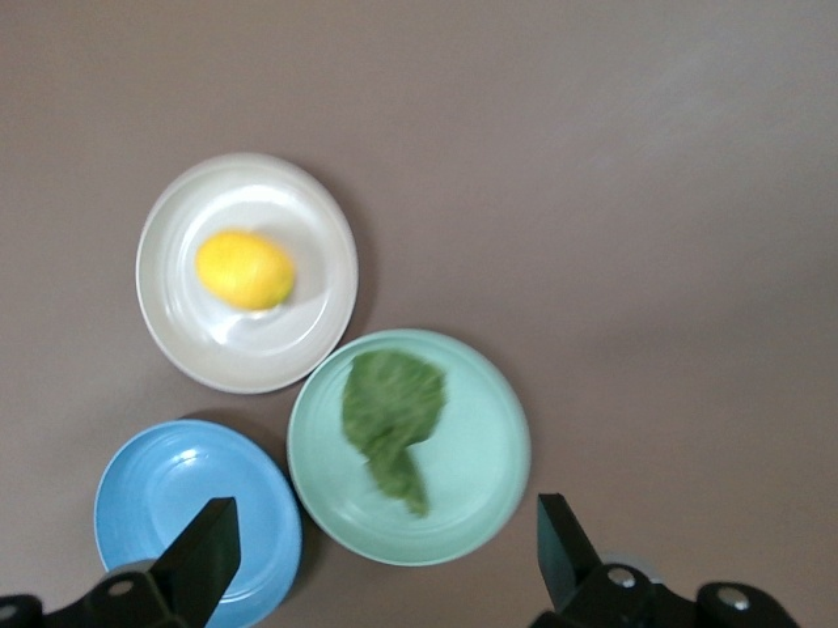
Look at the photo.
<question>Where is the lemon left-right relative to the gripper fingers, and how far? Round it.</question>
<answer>About 12 cm to the left, I think.</answer>
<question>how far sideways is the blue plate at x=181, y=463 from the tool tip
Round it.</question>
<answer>Close to 21 cm to the left.</answer>
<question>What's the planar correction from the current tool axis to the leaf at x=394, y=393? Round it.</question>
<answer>Move the gripper 1 cm to the left and 3 cm down.</answer>
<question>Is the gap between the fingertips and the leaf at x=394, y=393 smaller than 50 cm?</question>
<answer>yep</answer>
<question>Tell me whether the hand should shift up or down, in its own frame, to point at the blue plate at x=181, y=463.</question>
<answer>Move down.</answer>
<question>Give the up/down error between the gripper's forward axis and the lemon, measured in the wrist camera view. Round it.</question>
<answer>7 cm up.</answer>
